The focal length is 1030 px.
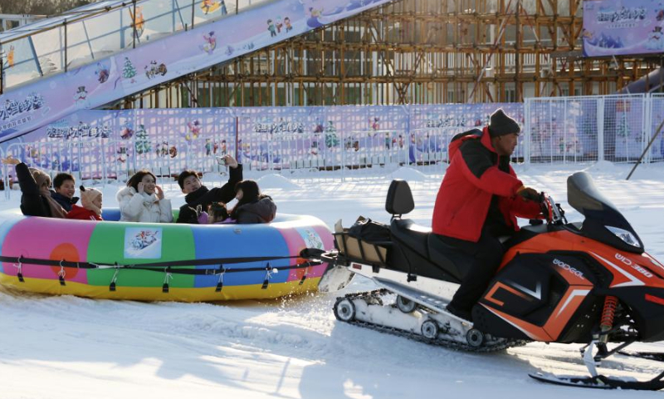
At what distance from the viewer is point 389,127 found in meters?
27.7

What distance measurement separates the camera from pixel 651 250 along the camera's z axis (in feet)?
35.6

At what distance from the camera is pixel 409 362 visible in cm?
665

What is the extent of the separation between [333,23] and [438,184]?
413 inches

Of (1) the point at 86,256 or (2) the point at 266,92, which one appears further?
(2) the point at 266,92

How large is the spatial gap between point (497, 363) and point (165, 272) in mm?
3159

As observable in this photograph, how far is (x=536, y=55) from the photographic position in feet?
117

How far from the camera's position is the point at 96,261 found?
8594 mm

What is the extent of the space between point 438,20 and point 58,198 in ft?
84.7

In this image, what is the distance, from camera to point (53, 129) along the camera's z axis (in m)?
23.0

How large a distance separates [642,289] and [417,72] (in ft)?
103

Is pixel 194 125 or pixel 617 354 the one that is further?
pixel 194 125

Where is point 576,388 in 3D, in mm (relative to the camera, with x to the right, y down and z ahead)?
(1420, 1097, 5957)

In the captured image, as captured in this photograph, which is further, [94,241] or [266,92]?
[266,92]

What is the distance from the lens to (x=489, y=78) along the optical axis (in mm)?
35156

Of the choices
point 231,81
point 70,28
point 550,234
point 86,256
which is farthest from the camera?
point 231,81

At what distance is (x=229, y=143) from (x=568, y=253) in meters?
18.6

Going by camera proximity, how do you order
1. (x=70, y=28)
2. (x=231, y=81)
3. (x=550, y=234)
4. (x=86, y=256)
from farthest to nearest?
(x=231, y=81)
(x=70, y=28)
(x=86, y=256)
(x=550, y=234)

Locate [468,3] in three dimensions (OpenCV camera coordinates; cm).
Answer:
(478, -684, 3591)

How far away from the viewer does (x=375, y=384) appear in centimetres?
600

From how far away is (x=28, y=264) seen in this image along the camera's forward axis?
8.81 metres

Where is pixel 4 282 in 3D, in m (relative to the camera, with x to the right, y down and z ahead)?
(-2.90, 0.73, 9.07)

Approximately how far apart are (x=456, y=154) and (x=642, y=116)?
19.4 meters
